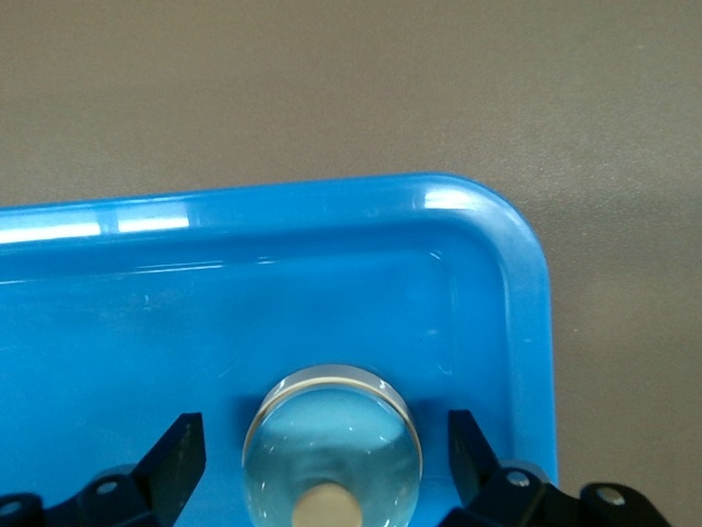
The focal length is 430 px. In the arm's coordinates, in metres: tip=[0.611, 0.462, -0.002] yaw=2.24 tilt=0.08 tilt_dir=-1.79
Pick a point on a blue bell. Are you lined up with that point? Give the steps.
Blue bell: at (331, 445)
Where the gripper would land: (325, 419)
Gap right in the picture ≈ 0.006 m
Gap up in the picture ≈ 0.006 m (measured in the arm's xy plane; from this camera angle, the point appears below the landing spot)
Picture right, in the arm's axes = (cos(yaw), sin(yaw)) = (cos(2.24), sin(2.24)) = (-0.620, 0.784)
Picture up, in the arm's axes = (-sin(yaw), cos(yaw)) = (-0.784, -0.620)
Move = gap right × picture right + gap up × picture up = 0.006 × (-0.620, 0.784) + 0.006 × (-0.784, -0.620) = (-0.008, 0.001) m
New position = tip + move = (0.611, 0.462) + (-0.008, 0.001) = (0.603, 0.463) m
Length of the move = √((-0.008)² + 0.001²) = 0.008 m
Lined up (within 0.02 m)? 0.008 < 0.02, so yes
